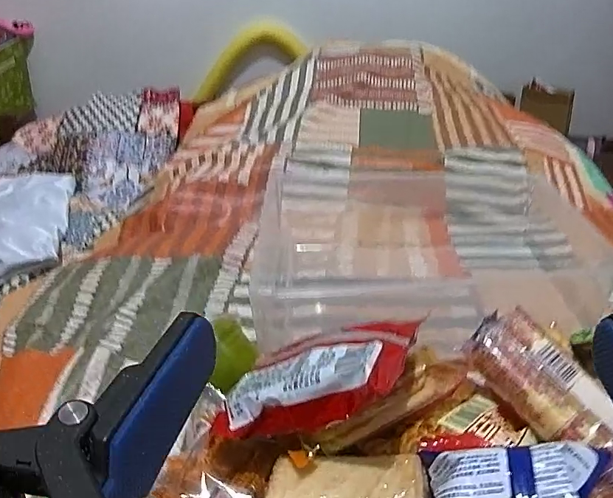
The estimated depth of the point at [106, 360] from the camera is 11.9 inches.
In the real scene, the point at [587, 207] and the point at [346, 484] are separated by 21.0 inches, point to point.
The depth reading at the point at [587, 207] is 21.2 inches.
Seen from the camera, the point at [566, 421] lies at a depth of 7.5 inches.
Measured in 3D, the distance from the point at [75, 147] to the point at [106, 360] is 33.4 inches.
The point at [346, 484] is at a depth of 7.6 inches.
